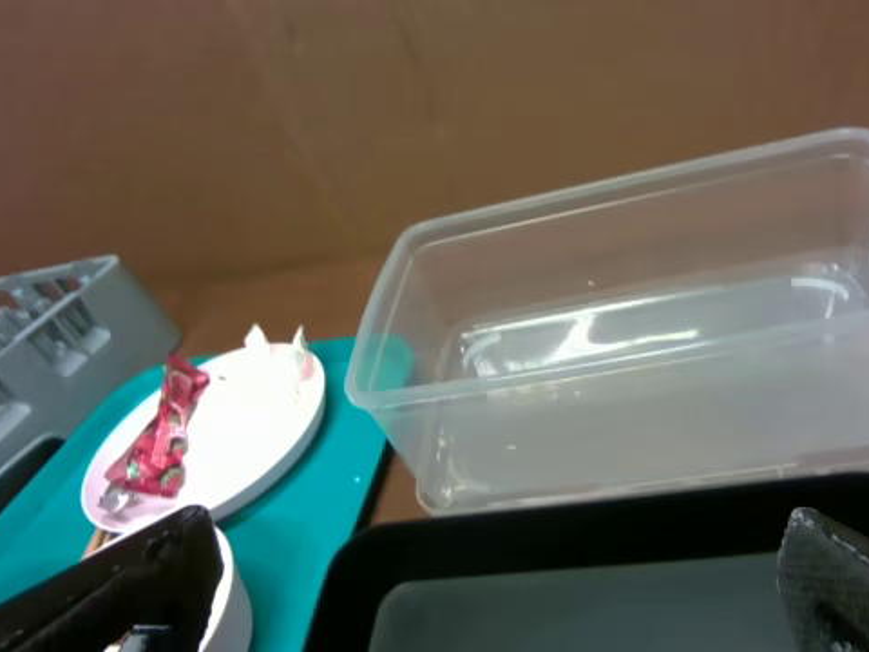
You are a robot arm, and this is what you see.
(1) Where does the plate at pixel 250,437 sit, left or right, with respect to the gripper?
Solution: Left
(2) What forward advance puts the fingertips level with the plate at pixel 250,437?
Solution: 29.2 cm
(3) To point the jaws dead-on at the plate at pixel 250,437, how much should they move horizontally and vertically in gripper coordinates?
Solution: 18.7 cm to the left and 19.0 cm down
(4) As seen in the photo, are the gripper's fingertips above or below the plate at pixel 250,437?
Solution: Below
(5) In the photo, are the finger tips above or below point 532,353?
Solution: Below
